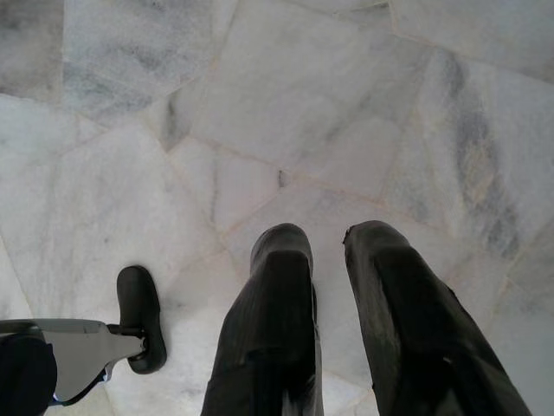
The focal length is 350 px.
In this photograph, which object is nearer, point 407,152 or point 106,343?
point 106,343

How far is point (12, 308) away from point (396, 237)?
795 mm

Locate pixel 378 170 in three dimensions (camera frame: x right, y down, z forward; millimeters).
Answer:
(181, -63, 612)

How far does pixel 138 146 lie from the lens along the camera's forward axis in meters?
0.647

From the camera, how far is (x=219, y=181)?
63.2 cm

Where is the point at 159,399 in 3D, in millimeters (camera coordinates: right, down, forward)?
(-212, 351, 621)

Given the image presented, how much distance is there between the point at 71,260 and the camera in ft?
2.124

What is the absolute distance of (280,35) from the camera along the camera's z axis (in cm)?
63.9

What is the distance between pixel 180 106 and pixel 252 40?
0.182 m

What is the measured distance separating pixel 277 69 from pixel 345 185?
0.249 meters

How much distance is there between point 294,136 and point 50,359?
0.474 m

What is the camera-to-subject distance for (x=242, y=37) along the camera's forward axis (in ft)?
2.110

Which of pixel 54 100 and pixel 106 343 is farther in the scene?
pixel 54 100

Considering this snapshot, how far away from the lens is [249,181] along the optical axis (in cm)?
62.8

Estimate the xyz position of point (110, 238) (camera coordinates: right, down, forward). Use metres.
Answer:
(-0.312, 0.062, 0.644)

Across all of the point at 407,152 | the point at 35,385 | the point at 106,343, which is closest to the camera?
the point at 35,385

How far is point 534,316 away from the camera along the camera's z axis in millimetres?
570

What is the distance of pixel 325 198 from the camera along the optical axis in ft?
2.019

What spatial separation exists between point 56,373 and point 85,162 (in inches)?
16.56

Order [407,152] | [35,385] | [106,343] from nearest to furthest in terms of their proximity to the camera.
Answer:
1. [35,385]
2. [106,343]
3. [407,152]

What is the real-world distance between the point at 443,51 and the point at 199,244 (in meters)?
0.564

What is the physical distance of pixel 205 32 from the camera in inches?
25.53
